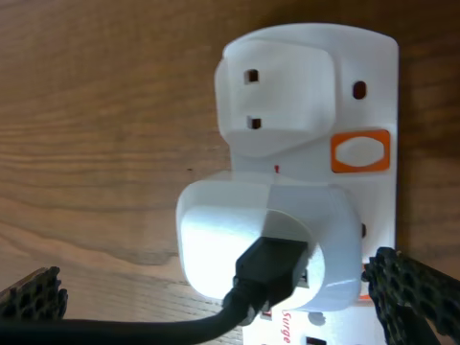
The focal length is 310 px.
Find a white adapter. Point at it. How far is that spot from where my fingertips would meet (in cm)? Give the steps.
Where the fingertips would meet: pixel (201, 285), depth ~ 9.5 cm
White adapter: pixel (306, 75), depth ~ 11.6 cm
Forward = object depth - fingertip depth = 11.6 - 9.5 = 2.1 cm
Right of the fingertips ~ 3.9 cm
Down from the fingertips ~ -7.1 cm
Distance = sqrt(forward**2 + right**2 + down**2) = sqrt(2.1**2 + 3.9**2 + (-7.1)**2) = 8.4 cm
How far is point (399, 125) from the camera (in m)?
0.131
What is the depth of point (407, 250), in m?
0.138
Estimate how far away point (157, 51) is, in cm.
17.4
